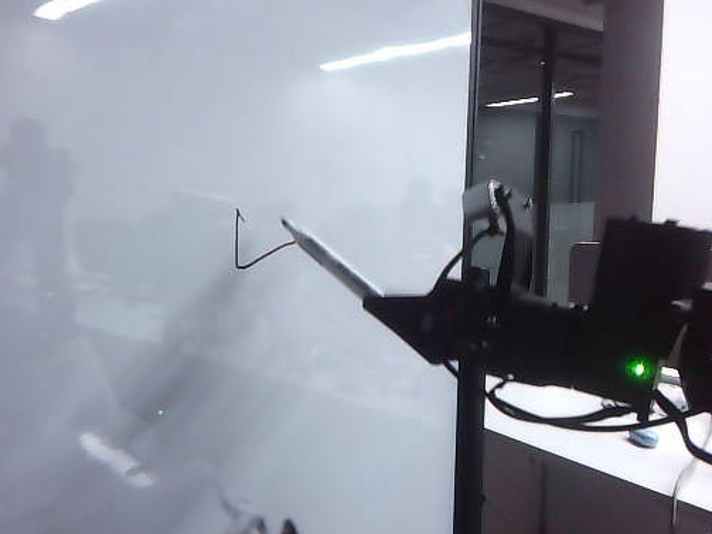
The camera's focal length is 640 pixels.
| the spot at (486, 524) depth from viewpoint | 1.940 m. |
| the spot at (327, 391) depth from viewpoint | 0.639 m. |
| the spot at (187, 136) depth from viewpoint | 0.509 m. |
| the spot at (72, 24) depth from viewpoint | 0.442 m. |
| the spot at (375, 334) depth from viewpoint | 0.680 m. |
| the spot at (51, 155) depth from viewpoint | 0.438 m. |
